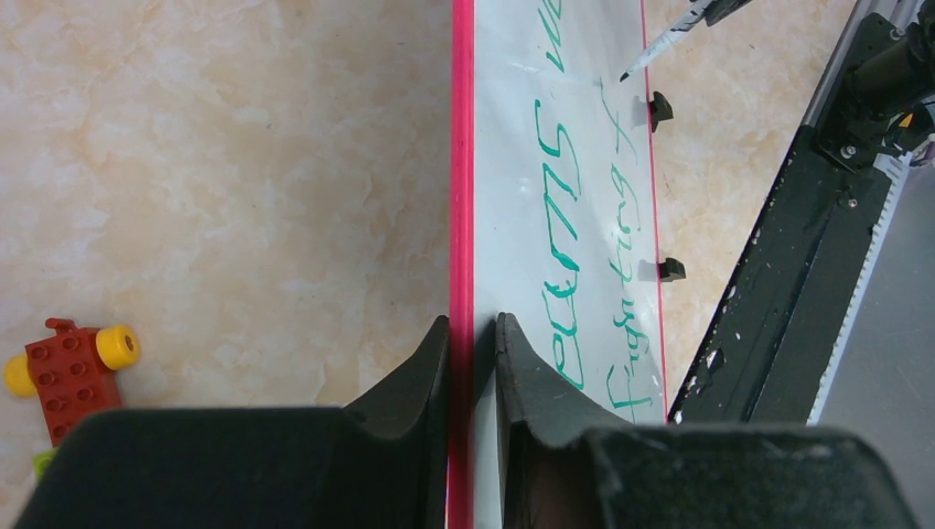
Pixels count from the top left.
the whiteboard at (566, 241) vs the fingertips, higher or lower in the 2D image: higher
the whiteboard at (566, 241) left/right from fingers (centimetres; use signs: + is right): 4
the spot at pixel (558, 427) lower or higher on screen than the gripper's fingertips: lower
